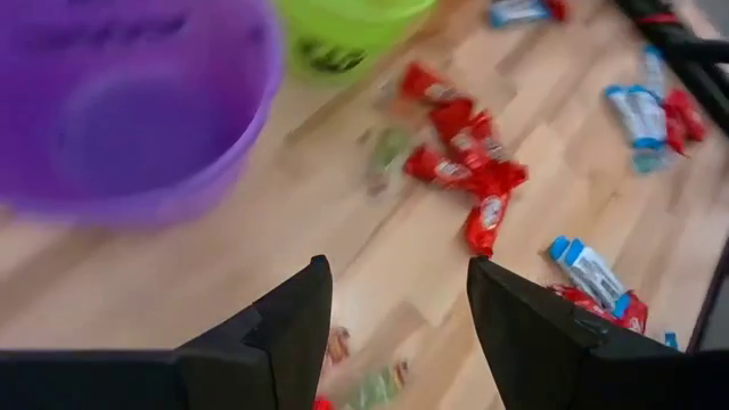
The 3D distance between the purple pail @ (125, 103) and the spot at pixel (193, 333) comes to 18.4 cm.
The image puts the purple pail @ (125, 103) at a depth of 28.2 cm.
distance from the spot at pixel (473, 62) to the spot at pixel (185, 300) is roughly 38.5 cm
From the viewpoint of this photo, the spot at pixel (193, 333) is 27.3 cm away.
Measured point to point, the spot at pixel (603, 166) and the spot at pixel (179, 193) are 48.6 cm apart.
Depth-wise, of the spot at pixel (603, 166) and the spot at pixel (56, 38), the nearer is the spot at pixel (56, 38).
